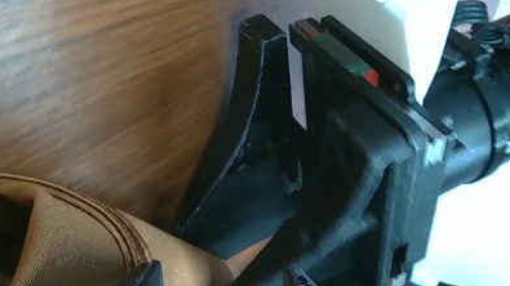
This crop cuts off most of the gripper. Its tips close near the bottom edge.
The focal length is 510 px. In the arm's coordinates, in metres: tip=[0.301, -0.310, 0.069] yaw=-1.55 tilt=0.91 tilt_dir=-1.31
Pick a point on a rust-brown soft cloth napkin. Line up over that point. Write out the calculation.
Rust-brown soft cloth napkin: at (14, 251)
Where the gripper would land: (97, 198)
Error right in the picture ≈ -0.038 m
Error up in the picture ≈ 0.013 m, ignoring height (the point only appears below the landing spot because of the viewpoint)
Picture right, in the arm's axes = (cos(yaw), sin(yaw)) = (cos(-1.55), sin(-1.55)) = (0.021, -1.000)
Picture up, in the arm's axes = (-sin(yaw), cos(yaw)) = (1.000, 0.021)
Move = error right × picture right + error up × picture up = -0.038 × (0.021, -1.000) + 0.013 × (1.000, 0.021) = (0.012, 0.038) m
New position = tip + move = (0.301, -0.310) + (0.012, 0.038) = (0.313, -0.272) m
Length of the move = √(0.012² + 0.038²) = 0.040 m
Lined up already (within 0.02 m)? 0.040 ≥ 0.02, so no
